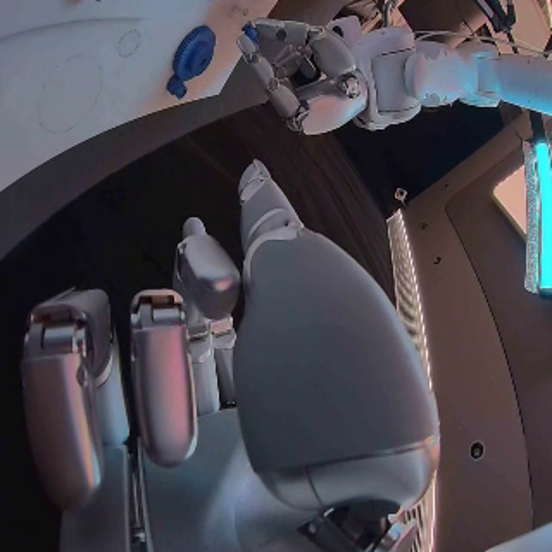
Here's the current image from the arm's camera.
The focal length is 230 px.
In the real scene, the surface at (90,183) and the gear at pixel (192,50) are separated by 0.19 meters, point to point.
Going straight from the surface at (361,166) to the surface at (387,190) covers 0.48 meters.
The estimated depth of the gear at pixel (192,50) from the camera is 0.20 meters.
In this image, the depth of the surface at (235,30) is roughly 0.25 meters.
